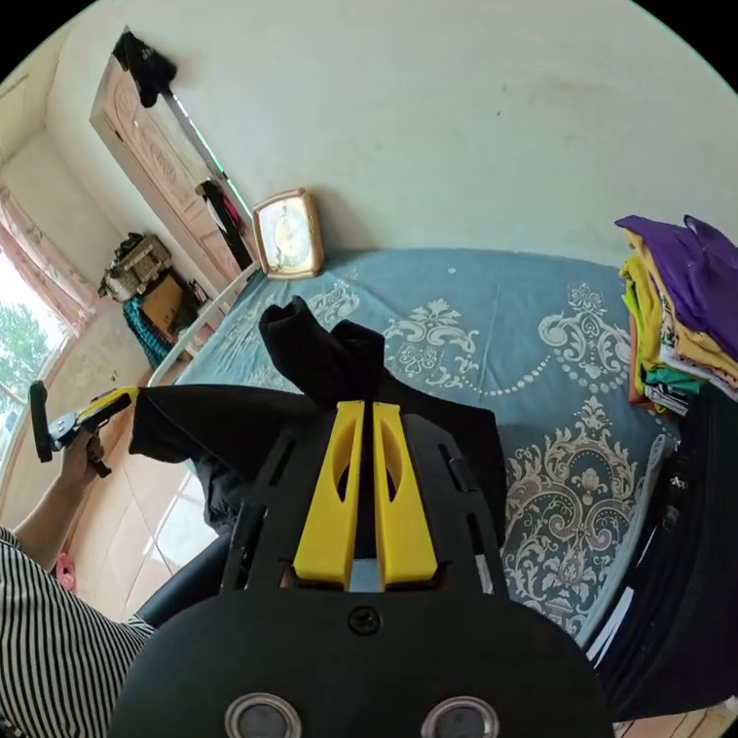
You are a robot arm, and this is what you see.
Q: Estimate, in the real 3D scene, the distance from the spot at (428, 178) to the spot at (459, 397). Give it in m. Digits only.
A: 0.724
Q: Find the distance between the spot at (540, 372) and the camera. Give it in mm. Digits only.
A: 533
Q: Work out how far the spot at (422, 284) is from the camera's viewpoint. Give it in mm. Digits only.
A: 857
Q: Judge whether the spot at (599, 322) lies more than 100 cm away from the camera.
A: nope
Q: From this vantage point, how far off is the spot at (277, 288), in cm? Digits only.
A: 125.3
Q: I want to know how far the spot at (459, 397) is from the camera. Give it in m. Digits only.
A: 0.565
